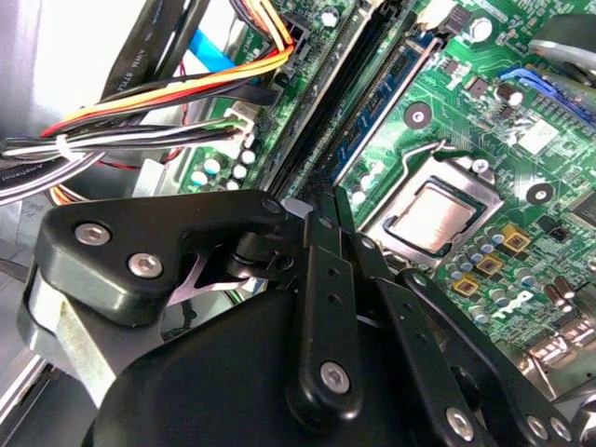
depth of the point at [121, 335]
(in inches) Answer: That's 2.8 in.
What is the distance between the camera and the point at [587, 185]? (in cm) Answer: About 17.4 cm.
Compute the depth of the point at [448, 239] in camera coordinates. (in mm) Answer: 189 mm or so.
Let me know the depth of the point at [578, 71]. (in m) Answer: Roughly 0.113 m.
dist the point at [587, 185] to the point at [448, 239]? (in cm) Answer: 6.8 cm
